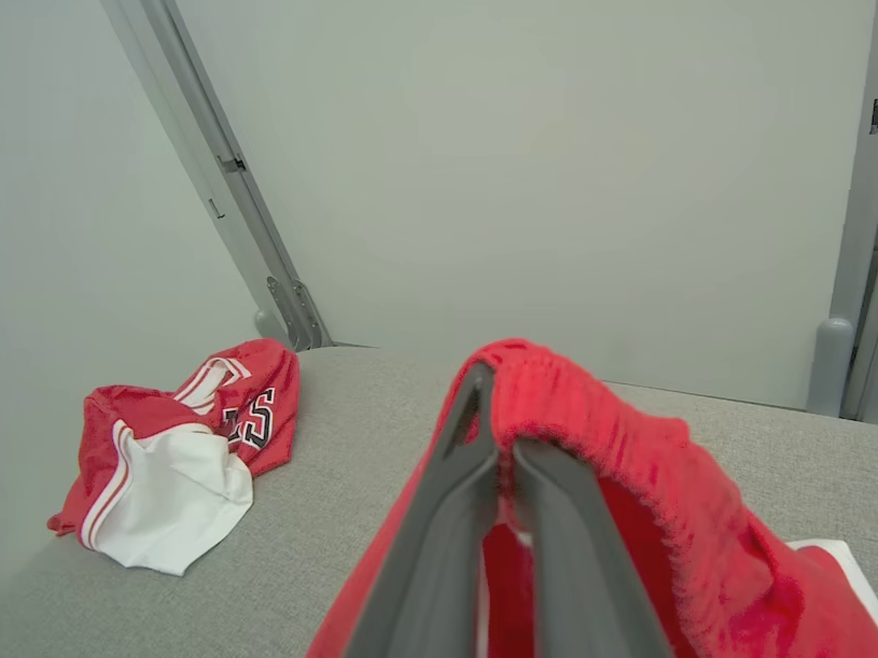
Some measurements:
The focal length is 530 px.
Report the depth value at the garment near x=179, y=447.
41.9 centimeters.
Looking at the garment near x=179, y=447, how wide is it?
14.3 centimeters.
